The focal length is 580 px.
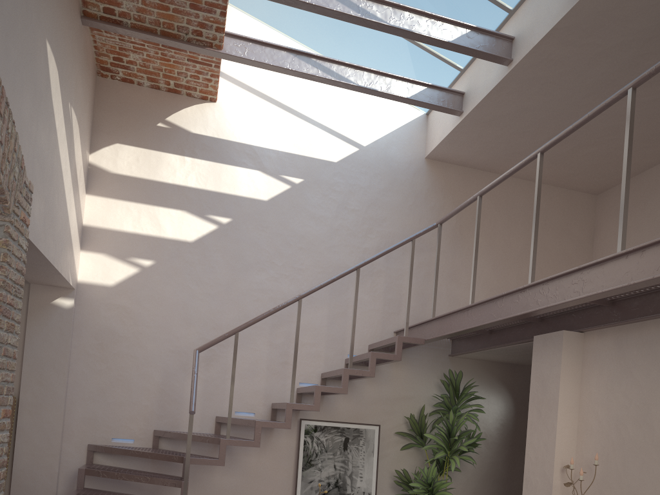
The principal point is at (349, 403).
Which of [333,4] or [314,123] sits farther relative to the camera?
[314,123]

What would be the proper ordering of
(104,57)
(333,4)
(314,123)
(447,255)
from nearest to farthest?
(333,4) → (104,57) → (314,123) → (447,255)

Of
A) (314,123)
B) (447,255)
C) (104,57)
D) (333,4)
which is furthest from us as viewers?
(447,255)

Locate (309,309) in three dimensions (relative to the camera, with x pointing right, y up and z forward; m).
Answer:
(-0.44, 1.02, 6.31)

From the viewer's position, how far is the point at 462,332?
16.4 ft

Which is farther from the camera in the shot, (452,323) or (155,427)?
(155,427)

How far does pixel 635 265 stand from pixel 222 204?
4.31 m

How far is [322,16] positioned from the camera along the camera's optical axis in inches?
228

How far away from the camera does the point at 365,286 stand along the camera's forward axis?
21.3ft

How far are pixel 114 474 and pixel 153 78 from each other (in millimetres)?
3886

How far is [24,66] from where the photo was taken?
11.4 ft

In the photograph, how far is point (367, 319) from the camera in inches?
256

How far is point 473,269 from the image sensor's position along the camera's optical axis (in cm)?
490

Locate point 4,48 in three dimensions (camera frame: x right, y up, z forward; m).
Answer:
(-1.85, 1.90, 3.13)

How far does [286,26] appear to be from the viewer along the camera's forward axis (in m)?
6.10

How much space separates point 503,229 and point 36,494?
5788mm

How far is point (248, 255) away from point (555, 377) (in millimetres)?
3379

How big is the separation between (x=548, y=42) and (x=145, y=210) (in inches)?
155

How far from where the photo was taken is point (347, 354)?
21.1ft

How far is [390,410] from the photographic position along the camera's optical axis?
656 cm

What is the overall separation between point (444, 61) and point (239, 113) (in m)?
2.15

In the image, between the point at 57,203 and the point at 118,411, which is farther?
the point at 118,411

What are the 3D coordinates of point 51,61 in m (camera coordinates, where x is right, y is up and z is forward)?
(-2.08, 2.39, 4.08)
